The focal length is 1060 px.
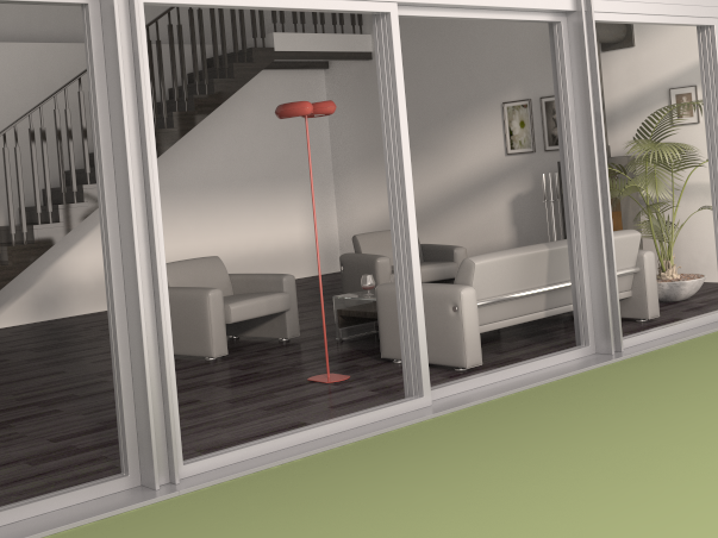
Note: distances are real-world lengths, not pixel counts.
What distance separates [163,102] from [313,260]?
134 inches

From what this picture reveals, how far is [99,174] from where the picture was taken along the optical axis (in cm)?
466

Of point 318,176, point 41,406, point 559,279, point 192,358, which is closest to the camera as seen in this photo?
point 41,406

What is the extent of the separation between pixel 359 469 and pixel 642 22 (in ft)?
12.9

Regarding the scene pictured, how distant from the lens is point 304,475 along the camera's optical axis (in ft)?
15.7

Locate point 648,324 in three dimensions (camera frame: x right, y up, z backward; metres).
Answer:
(2.15, -0.41, -7.89)

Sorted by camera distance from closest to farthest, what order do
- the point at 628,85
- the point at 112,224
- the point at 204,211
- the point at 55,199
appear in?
the point at 112,224 < the point at 628,85 < the point at 55,199 < the point at 204,211

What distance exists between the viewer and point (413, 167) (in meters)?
12.7

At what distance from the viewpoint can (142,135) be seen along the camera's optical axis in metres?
4.64

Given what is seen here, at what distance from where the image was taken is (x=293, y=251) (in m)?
13.6

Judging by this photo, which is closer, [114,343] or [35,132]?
[114,343]

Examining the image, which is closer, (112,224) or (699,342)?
(112,224)

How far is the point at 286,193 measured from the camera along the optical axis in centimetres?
1346

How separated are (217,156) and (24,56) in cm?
262

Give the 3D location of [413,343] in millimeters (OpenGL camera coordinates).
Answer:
(298, -400, -5799)

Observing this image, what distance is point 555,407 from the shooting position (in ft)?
18.4

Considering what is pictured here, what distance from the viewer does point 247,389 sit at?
6804mm

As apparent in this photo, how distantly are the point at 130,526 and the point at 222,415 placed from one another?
1.83 m

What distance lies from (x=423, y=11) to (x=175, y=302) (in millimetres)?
3334

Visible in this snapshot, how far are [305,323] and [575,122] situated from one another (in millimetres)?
3669

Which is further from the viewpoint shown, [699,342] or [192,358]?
[192,358]

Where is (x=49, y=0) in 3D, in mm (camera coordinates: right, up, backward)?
(-1329, 1149, -4447)

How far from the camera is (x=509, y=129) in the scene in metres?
11.5
